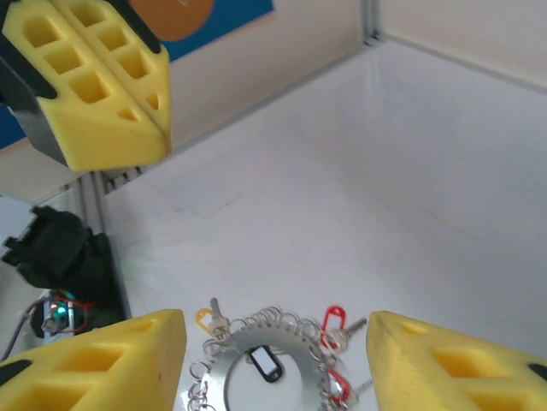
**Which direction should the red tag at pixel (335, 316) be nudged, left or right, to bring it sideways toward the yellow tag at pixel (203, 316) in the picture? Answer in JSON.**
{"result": "left"}

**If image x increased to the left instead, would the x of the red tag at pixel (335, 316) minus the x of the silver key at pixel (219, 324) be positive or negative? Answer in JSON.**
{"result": "negative"}

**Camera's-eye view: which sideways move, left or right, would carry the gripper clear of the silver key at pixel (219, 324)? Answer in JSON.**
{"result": "right"}

